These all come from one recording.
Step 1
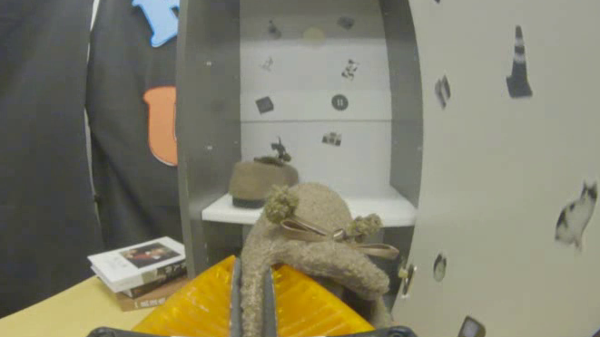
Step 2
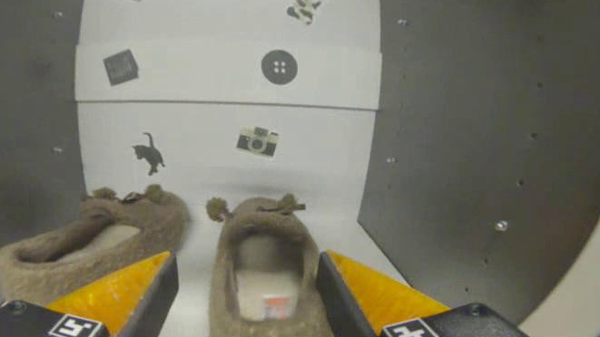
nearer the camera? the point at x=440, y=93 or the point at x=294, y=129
point at x=440, y=93
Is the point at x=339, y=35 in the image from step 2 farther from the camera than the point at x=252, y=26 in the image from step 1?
No.
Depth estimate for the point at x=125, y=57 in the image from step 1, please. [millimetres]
886
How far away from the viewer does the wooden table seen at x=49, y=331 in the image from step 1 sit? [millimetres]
375
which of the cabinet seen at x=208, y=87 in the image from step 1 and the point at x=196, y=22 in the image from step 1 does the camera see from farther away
cabinet seen at x=208, y=87 in the image from step 1
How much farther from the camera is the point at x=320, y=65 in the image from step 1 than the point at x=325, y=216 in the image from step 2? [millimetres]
277
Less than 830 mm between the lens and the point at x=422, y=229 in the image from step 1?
Yes.
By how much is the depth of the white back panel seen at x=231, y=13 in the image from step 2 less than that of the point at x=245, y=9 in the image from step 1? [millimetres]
367
